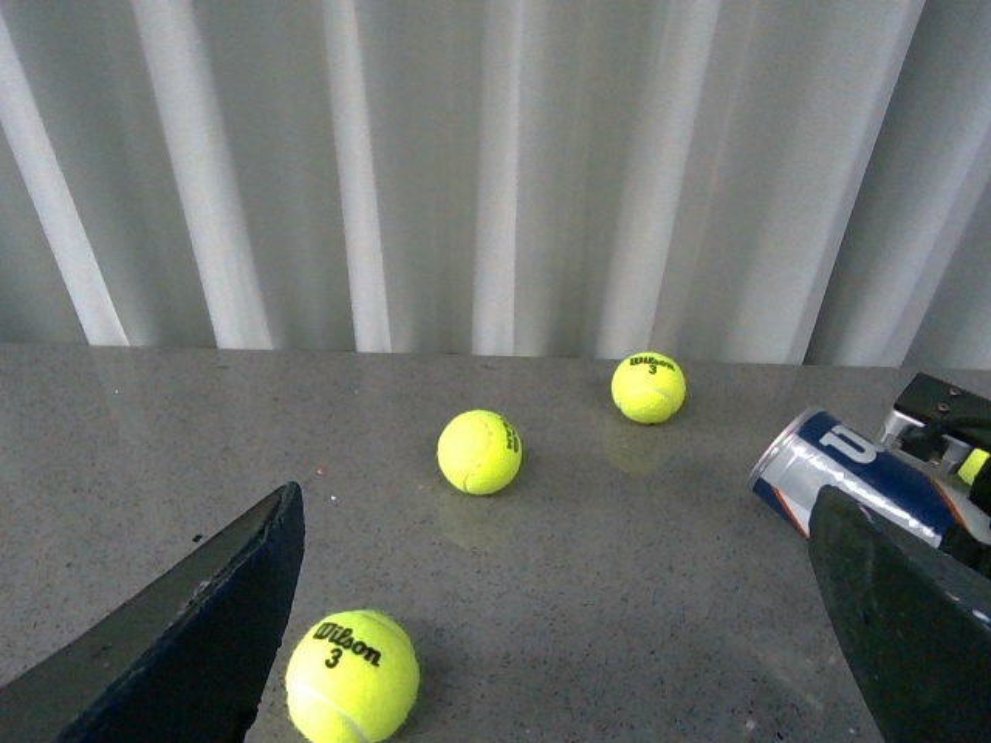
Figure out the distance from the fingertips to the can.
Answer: 329 millimeters
